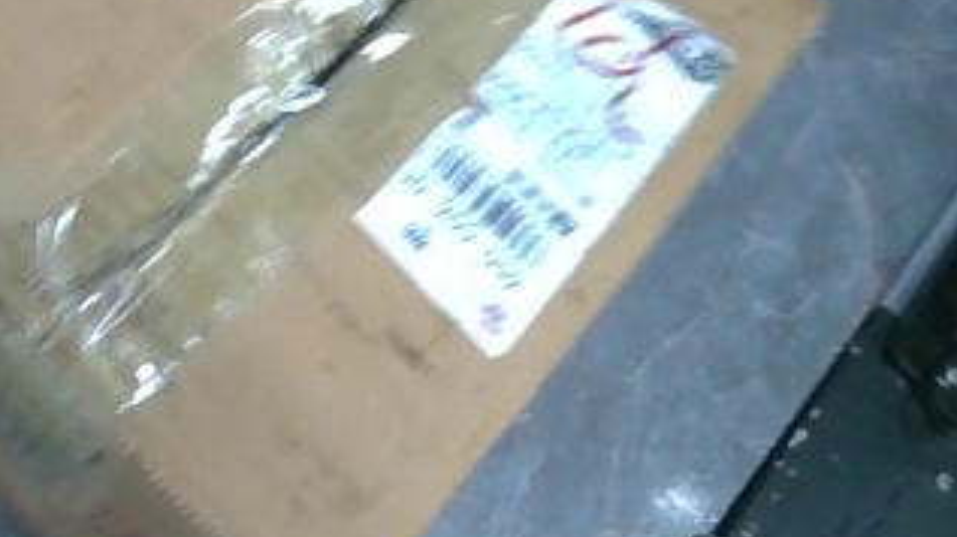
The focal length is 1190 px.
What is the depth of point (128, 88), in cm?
27.2
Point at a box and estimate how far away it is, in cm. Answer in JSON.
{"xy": [200, 164], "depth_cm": 27.5}
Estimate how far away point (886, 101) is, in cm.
64.2
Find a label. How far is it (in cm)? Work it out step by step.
Pixel: (502, 200)
Edge pixels: (478, 85), (618, 213)
Span in pixels = √((618 - 478)² + (213 - 85)²) = 190 px
Real span ≈ 5.1 cm
Distance = focal length · real span / span in pixels = 1190 · 5.1 / 190 = 31.9 cm
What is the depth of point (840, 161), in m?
0.618
